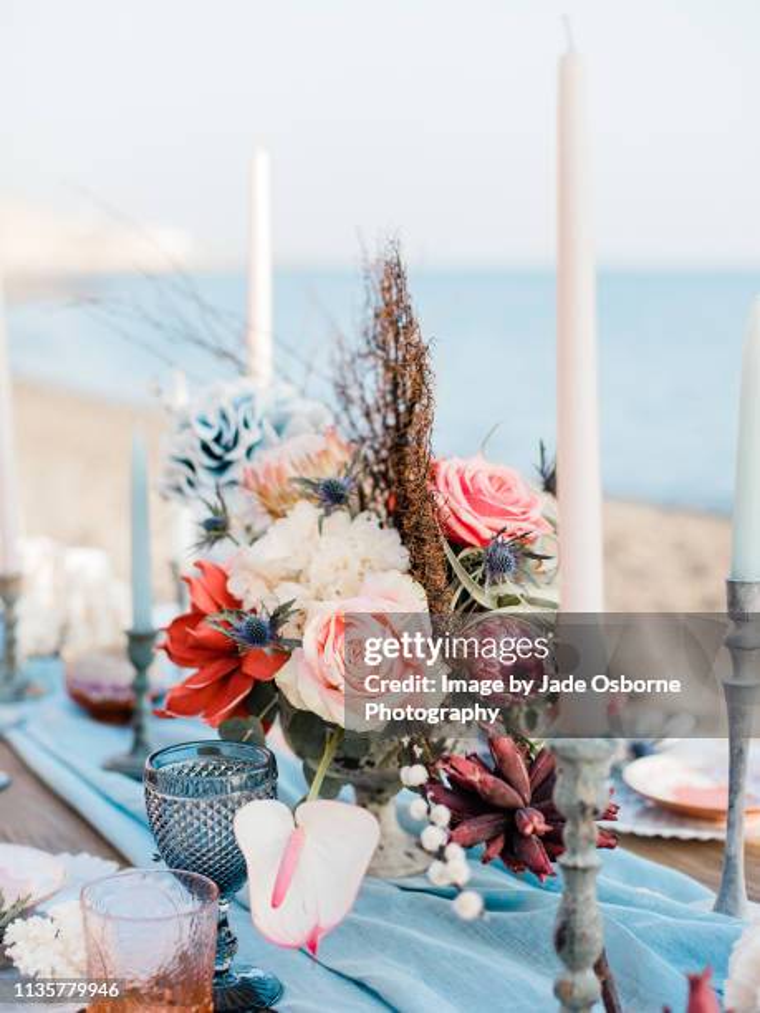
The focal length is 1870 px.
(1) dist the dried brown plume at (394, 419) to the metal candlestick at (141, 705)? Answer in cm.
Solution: 51.4 centimeters
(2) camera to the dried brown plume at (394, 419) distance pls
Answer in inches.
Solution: 51.0 inches
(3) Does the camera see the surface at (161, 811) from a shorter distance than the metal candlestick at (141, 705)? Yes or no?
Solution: yes
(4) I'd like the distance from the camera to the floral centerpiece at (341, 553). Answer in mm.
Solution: 1292 millimeters
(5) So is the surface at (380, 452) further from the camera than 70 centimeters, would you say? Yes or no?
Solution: yes
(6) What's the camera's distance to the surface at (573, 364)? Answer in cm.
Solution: 105.6 centimeters
